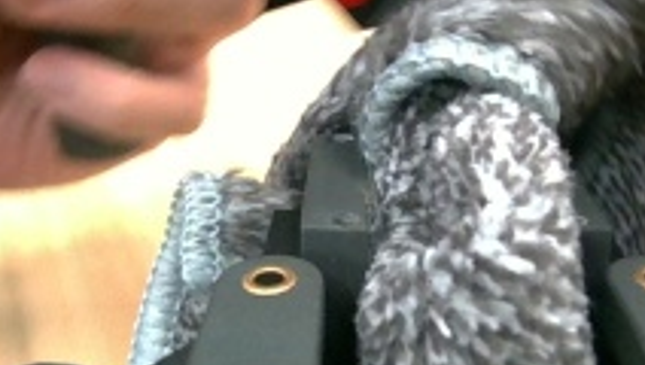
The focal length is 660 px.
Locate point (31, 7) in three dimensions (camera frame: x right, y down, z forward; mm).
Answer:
(-62, -38, 145)

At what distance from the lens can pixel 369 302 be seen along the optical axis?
73 millimetres

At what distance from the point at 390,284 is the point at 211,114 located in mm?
327

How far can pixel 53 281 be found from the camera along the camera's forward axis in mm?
296

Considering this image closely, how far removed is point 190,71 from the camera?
0.580 ft

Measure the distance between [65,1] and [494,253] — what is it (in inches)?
4.56

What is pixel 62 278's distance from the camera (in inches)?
11.66

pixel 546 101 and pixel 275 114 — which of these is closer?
pixel 546 101

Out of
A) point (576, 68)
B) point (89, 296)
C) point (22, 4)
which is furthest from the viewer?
point (89, 296)

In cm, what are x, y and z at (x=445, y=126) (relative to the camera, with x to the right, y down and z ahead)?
(1.5, -0.7, 7.7)

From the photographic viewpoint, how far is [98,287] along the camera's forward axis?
288mm

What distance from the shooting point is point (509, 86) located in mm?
76

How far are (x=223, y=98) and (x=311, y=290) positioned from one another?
339mm

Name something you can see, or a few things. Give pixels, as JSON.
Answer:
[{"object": "pouch", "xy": [582, 150]}]

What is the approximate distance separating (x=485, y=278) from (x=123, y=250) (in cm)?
25.9

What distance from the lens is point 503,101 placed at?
7.6 centimetres

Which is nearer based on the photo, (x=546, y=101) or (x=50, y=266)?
(x=546, y=101)

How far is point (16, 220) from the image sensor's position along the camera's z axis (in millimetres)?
334
